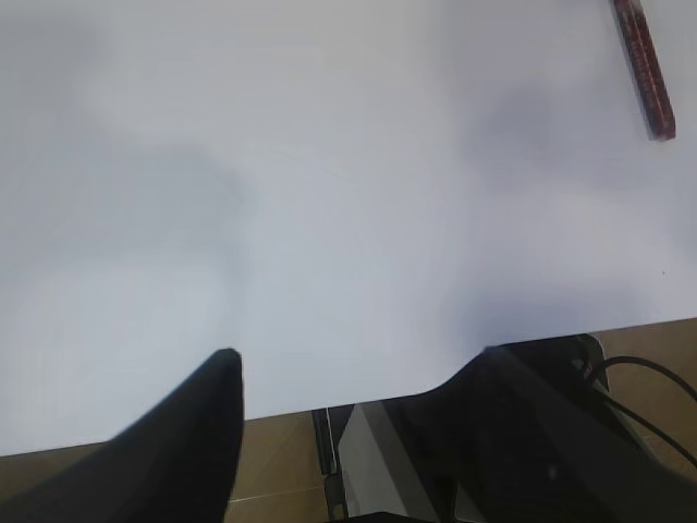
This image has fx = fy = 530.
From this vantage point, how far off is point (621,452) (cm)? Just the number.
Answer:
7.8
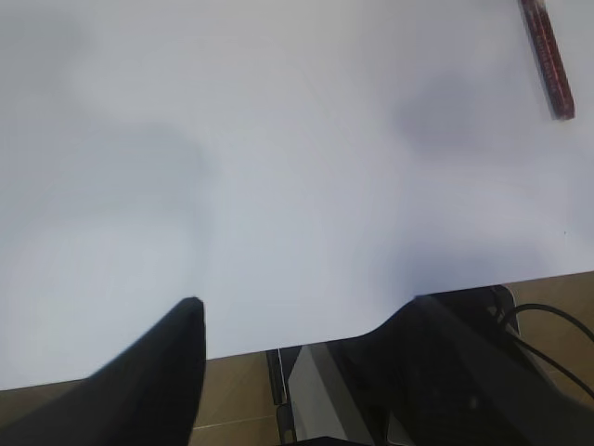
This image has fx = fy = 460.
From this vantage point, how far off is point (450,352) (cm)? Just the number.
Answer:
9.0
